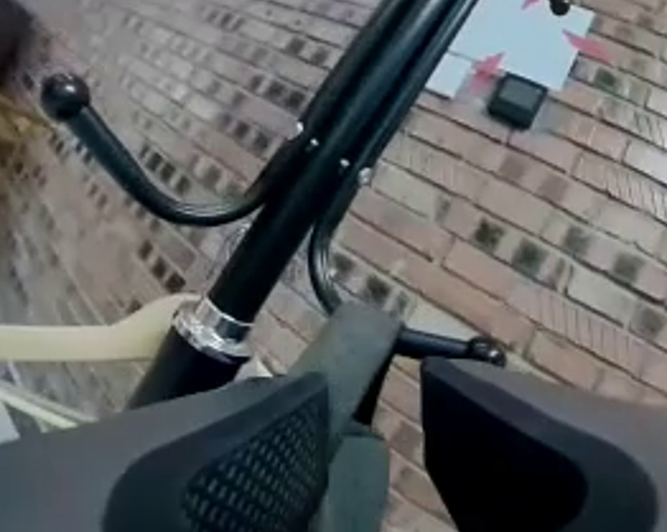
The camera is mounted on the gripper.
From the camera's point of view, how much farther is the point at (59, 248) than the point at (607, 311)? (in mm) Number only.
449

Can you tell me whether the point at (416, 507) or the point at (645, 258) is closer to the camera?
point at (645, 258)

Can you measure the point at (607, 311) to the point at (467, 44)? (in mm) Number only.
525

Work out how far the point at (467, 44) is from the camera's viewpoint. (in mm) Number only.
606

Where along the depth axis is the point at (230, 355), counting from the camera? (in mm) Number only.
214

